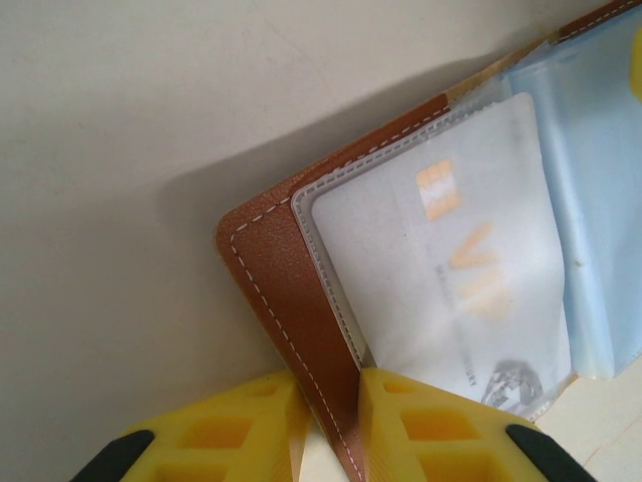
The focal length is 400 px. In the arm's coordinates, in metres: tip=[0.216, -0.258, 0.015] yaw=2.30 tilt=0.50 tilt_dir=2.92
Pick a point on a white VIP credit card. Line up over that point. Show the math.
White VIP credit card: pixel (439, 238)
Where the gripper would land: (328, 387)
Error right in the picture: about 0.026 m
Error up in the picture: about 0.035 m
Picture right, in the arm's axes = (cos(yaw), sin(yaw)) = (cos(2.30), sin(2.30)) = (-0.666, 0.746)
Picture up, in the arm's axes = (-sin(yaw), cos(yaw)) = (-0.746, -0.666)
Move = error right * picture right + error up * picture up = 0.026 * (-0.666, 0.746) + 0.035 * (-0.746, -0.666) = (-0.043, -0.004) m
Target = tip + move = (0.216, -0.258) + (-0.043, -0.004) = (0.173, -0.262) m
Length of the move = sqrt((-0.043)^2 + (-0.004)^2) = 0.043 m
Lined up already (within 0.02 m)? 0.043 >= 0.02, so no
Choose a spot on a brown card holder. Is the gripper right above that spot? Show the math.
Brown card holder: pixel (259, 240)
Where the gripper would land: (328, 387)
Error right in the picture: about -0.017 m
Error up in the picture: about 0.038 m
Picture right, in the arm's axes = (cos(yaw), sin(yaw)) = (cos(2.30), sin(2.30)) = (-0.666, 0.746)
Picture up, in the arm's axes = (-sin(yaw), cos(yaw)) = (-0.746, -0.666)
Move = error right * picture right + error up * picture up = -0.017 * (-0.666, 0.746) + 0.038 * (-0.746, -0.666) = (-0.017, -0.038) m
Target = tip + move = (0.216, -0.258) + (-0.017, -0.038) = (0.199, -0.296) m
Length of the move = sqrt((-0.017)^2 + (-0.038)^2) = 0.042 m
Lined up (within 0.02 m)? 0.042 >= 0.02, so no
